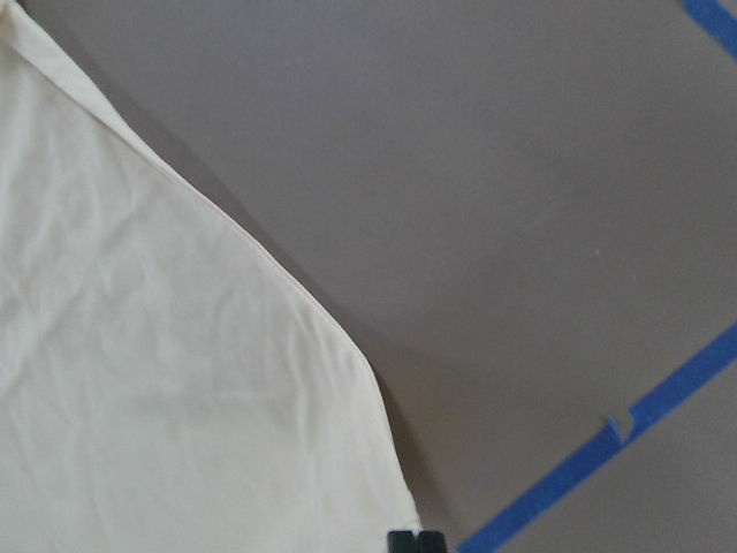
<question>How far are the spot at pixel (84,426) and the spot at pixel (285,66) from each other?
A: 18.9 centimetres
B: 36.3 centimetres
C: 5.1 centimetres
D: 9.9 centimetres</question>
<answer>A: 18.9 centimetres</answer>
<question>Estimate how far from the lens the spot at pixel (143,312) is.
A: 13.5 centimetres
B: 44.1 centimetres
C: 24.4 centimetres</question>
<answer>C: 24.4 centimetres</answer>
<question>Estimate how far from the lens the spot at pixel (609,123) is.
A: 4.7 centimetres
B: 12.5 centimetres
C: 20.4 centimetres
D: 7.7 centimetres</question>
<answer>C: 20.4 centimetres</answer>
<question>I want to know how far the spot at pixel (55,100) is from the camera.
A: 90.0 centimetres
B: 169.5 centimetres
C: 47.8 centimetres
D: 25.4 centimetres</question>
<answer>D: 25.4 centimetres</answer>
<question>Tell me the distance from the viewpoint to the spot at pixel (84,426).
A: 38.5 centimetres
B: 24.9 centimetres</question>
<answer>B: 24.9 centimetres</answer>
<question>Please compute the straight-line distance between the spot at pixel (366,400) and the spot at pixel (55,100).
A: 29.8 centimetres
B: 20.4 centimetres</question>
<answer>B: 20.4 centimetres</answer>
